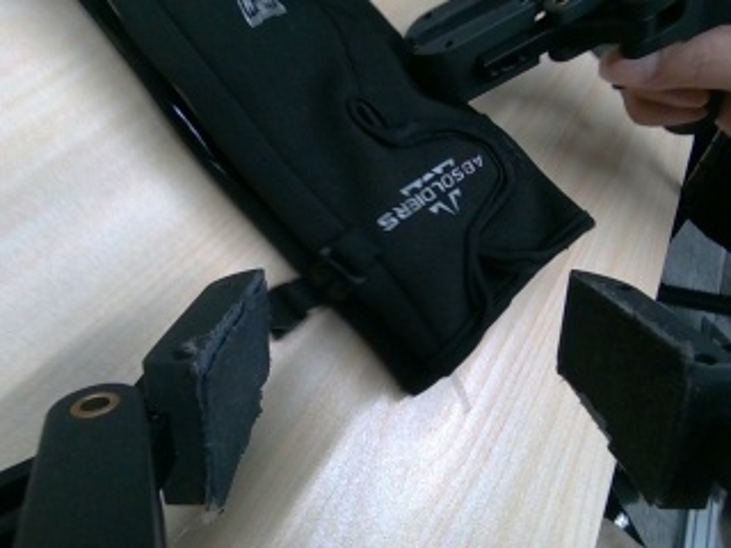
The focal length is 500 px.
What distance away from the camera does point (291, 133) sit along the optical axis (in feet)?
0.473

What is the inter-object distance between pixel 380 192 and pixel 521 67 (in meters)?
0.067

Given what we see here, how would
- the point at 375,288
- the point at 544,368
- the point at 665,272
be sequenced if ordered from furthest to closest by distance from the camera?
the point at 665,272
the point at 544,368
the point at 375,288

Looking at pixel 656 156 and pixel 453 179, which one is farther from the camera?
pixel 656 156

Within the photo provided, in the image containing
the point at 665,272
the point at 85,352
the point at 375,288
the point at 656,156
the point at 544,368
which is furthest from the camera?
the point at 665,272

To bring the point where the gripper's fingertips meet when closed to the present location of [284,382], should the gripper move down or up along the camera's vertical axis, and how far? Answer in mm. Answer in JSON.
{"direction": "down", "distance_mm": 23}

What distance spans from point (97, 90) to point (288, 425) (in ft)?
0.362

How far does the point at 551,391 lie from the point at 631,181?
141mm

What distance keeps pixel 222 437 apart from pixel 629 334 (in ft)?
0.216

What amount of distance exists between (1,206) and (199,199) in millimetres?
47

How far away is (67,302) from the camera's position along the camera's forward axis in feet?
0.387

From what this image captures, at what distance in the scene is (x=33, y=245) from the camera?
120mm

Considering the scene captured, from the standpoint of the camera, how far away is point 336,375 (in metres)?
0.141

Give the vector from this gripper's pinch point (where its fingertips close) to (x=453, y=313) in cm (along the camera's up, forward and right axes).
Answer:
(-0.5, 3.2, 1.4)

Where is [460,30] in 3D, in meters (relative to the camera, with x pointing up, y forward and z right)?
(0.078, 0.158, 0.031)

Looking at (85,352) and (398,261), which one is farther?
(398,261)

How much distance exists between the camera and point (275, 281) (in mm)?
144

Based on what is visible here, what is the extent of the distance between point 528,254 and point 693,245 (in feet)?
5.332

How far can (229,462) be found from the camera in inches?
2.98

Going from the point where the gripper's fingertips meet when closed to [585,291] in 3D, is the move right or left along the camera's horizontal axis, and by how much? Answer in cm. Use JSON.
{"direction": "right", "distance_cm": 2.9}

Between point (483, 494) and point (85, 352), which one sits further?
point (483, 494)

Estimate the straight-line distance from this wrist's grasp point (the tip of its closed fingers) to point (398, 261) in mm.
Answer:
32

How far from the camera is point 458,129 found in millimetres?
164

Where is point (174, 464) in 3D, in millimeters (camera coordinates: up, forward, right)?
(-26, 68, -26)

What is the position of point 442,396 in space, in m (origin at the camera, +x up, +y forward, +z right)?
(-0.038, 0.154, 0.024)

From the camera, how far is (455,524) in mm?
139

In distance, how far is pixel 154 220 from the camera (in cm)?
13.5
